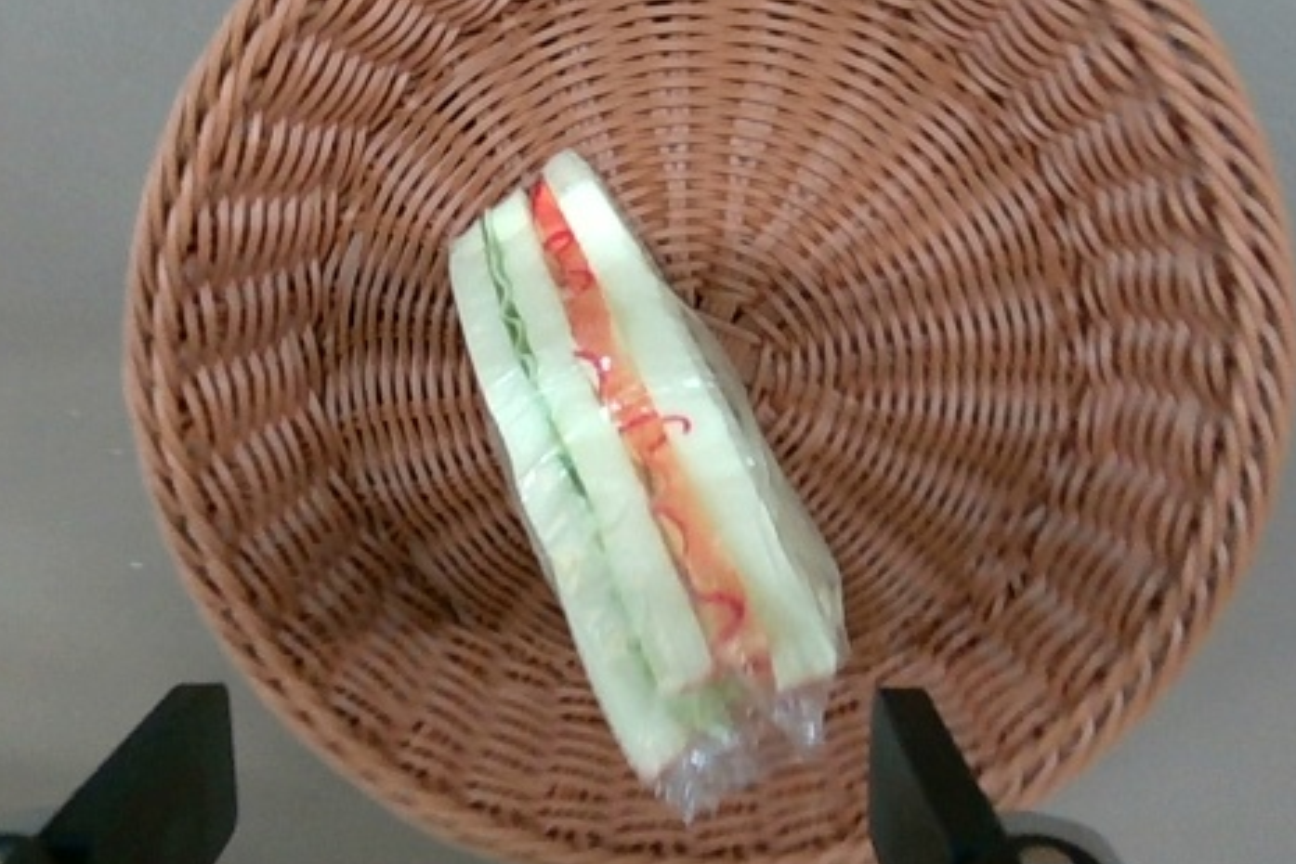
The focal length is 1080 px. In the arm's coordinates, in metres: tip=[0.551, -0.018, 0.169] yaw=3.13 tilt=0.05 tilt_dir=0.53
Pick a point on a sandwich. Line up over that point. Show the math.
Sandwich: pixel (639, 480)
Going straight down, the gripper lands at: (596, 539)
Gap right in the image ≈ 0.010 m
Gap up in the image ≈ 0.011 m
Image right, in the arm's axes = (cos(yaw), sin(yaw)) = (cos(3.13), sin(3.13)) = (-1.000, 0.012)
Image up, in the arm's axes = (-sin(yaw), cos(yaw)) = (-0.012, -1.000)
Move = gap right * image right + gap up * image up = 0.010 * (-1.000, 0.012) + 0.011 * (-0.012, -1.000) = (-0.010, -0.011) m
New position = tip + move = (0.551, -0.018) + (-0.010, -0.011) = (0.541, -0.029) m
Distance to move = sqrt((-0.010)^2 + (-0.011)^2) = 0.015 m
Lined up before moving (within 0.02 m)? 0.015 < 0.02, so yes
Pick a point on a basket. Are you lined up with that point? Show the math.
Basket: pixel (999, 176)
Going straight down, the gripper lands at: (596, 539)
Gap right in the image ≈ 0.106 m
Gap up in the image ≈ 0.072 m
Image right, in the arm's axes = (cos(yaw), sin(yaw)) = (cos(3.13), sin(3.13)) = (-1.000, 0.012)
Image up, in the arm's axes = (-sin(yaw), cos(yaw)) = (-0.012, -1.000)
Move = gap right * image right + gap up * image up = 0.106 * (-1.000, 0.012) + 0.072 * (-0.012, -1.000) = (-0.107, -0.071) m
New position = tip + move = (0.551, -0.018) + (-0.107, -0.071) = (0.444, -0.089) m
Distance to move = sqrt((-0.107)^2 + (-0.071)^2) = 0.128 m
Lined up (within 0.02 m)? 0.128 >= 0.02, so no
